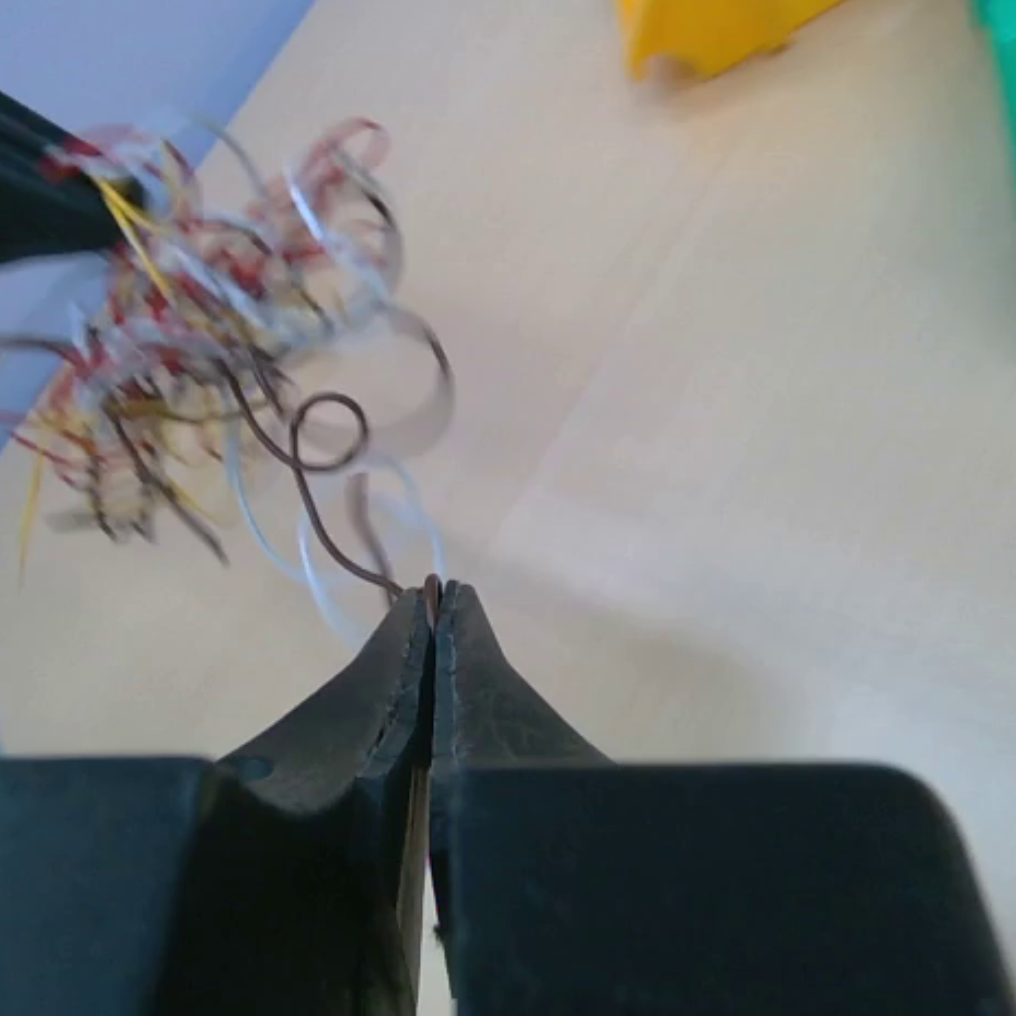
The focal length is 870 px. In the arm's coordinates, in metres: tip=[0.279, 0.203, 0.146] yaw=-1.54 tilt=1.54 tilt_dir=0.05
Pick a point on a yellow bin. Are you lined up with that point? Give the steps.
Yellow bin: pixel (708, 18)
Where the gripper would land if lowered vertically: (723, 803)
Error right in the image ≈ 0.069 m
Error up in the image ≈ 0.283 m
Image right, in the arm's axes = (cos(yaw), sin(yaw)) = (cos(-1.54), sin(-1.54)) = (0.031, -1.000)
Image up, in the arm's axes = (-sin(yaw), cos(yaw)) = (1.000, 0.031)
Move = error right × image right + error up × image up = 0.069 × (0.031, -1.000) + 0.283 × (1.000, 0.031) = (0.285, -0.060) m
Target = tip + move = (0.279, 0.203) + (0.285, -0.060) = (0.564, 0.143) m
Length of the move = √(0.285² + (-0.060)²) = 0.291 m
Lined up (within 0.02 m)? 0.291 ≥ 0.02, so no
